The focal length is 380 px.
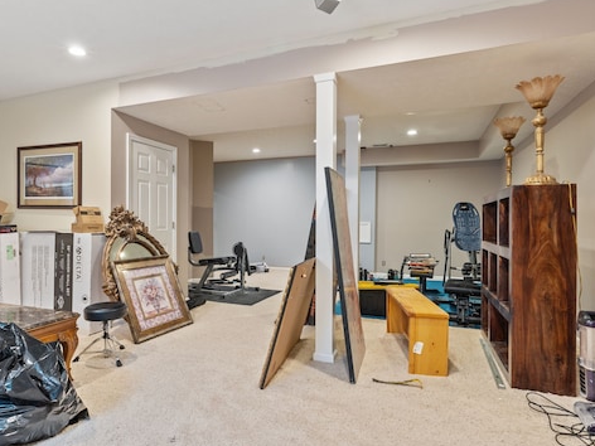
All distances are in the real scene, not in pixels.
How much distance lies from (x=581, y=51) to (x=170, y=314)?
418cm

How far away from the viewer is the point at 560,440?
2.22 m

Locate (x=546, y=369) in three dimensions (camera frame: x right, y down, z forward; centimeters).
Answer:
(165, 98, 280)

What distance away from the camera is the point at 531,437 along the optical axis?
87.7 inches

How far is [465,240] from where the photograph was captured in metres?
5.01

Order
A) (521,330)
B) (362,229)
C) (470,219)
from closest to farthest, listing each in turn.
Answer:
(521,330)
(470,219)
(362,229)

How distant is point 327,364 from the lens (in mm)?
3185

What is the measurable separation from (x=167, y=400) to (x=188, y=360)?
684 mm

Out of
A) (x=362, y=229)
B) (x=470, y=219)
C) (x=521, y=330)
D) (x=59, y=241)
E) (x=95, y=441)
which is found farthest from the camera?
(x=362, y=229)

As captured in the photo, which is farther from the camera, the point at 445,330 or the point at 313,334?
the point at 313,334

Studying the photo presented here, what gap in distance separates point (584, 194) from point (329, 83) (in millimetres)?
2552

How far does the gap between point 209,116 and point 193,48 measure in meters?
1.11

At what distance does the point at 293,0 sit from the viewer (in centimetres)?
269

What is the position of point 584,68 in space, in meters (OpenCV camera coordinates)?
(2.24, -1.22, 3.27)

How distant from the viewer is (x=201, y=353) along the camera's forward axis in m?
3.29

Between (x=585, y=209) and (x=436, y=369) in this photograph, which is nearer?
(x=436, y=369)

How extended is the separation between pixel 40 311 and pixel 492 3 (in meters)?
3.85

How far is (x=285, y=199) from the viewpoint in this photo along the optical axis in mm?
9111

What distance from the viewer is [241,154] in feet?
28.3

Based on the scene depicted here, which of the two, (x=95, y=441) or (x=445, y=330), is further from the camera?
(x=445, y=330)

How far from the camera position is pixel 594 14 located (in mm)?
2686

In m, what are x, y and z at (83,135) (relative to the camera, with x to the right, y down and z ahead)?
(-2.45, -1.01, 4.14)

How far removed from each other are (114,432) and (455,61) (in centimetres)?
341
